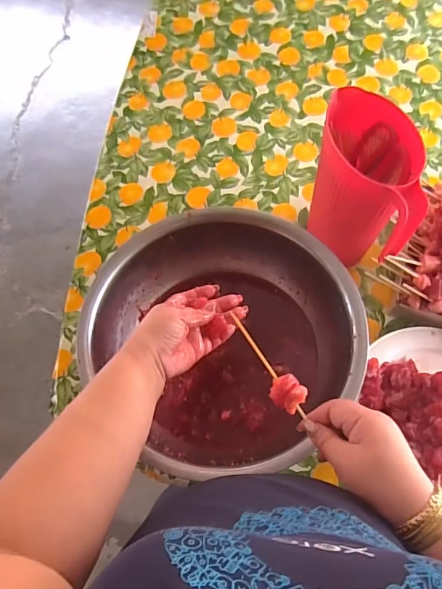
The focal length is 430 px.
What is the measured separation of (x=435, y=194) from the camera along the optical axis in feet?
2.31

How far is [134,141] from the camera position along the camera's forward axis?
2.818 feet

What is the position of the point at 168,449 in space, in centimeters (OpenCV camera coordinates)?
(-6.8, 20.6, 54.2)

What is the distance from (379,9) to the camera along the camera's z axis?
0.99m

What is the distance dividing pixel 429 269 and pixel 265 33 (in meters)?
0.65

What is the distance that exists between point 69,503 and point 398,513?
275 millimetres

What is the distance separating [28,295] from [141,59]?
893 millimetres

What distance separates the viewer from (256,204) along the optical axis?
0.79 metres

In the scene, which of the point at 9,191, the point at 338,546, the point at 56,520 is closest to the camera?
the point at 338,546

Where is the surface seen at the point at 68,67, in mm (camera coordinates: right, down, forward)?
(-626, -916, 1903)

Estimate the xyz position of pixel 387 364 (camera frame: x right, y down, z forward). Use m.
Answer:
(0.252, 0.110, 0.634)

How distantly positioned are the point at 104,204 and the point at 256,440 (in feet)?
1.63

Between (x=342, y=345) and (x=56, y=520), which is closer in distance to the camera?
(x=56, y=520)

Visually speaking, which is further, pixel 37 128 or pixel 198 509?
pixel 37 128

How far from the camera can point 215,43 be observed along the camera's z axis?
0.96 metres

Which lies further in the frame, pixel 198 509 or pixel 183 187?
pixel 183 187

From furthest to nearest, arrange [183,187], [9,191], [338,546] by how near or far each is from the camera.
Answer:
[9,191] > [183,187] > [338,546]

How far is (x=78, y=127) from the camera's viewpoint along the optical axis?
177.7cm

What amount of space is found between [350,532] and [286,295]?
0.43 meters

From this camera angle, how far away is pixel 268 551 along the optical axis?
0.22 m

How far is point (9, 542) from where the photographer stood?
0.31m

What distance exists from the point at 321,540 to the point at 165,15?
106.5 centimetres

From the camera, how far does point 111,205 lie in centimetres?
79.9
